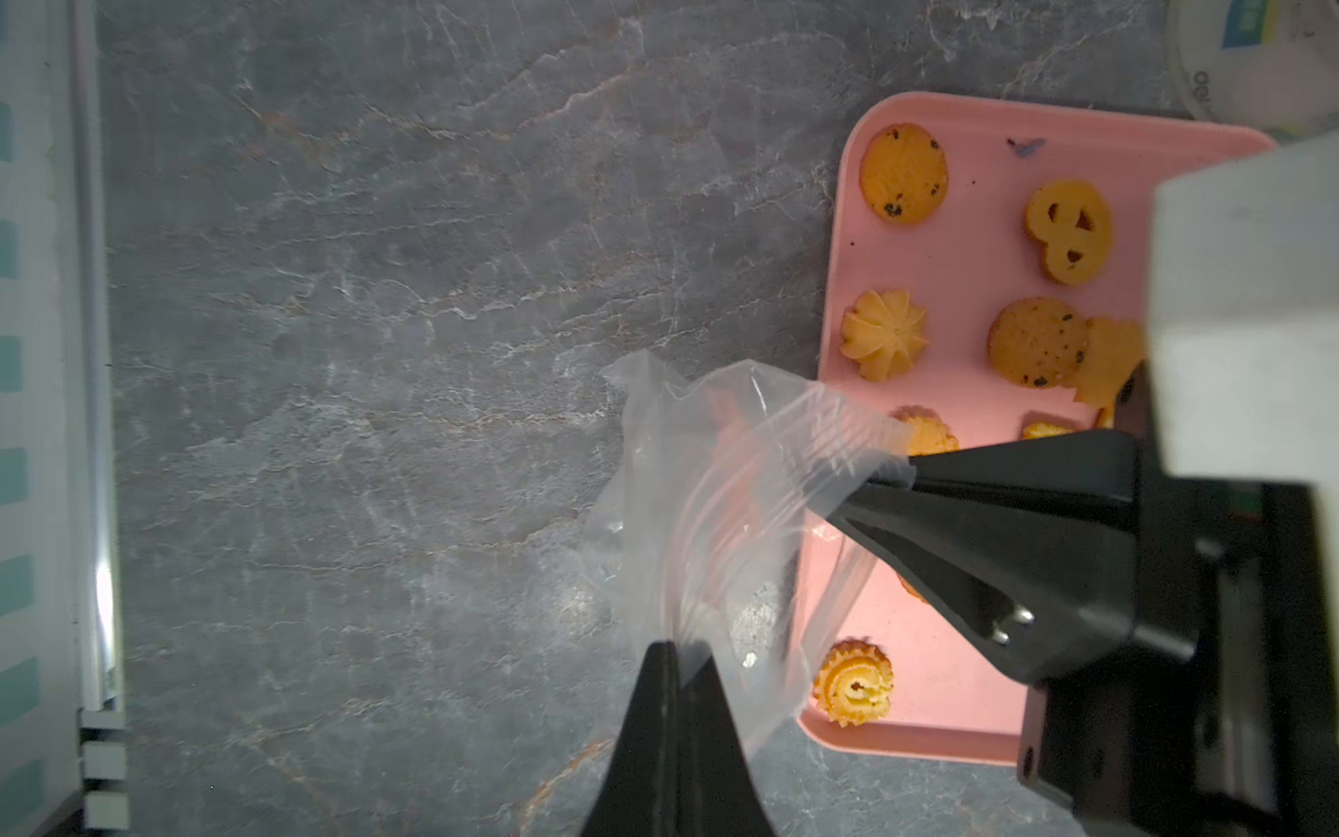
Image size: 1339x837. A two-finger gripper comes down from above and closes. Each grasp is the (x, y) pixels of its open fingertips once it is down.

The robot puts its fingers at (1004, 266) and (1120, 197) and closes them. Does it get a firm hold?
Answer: Yes

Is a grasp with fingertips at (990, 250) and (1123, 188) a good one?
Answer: Yes

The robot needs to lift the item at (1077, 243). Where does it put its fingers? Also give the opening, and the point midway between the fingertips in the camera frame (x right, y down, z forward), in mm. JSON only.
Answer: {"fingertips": [[1010, 263], [1115, 202]], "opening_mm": 59, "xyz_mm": [195, -81, 234]}

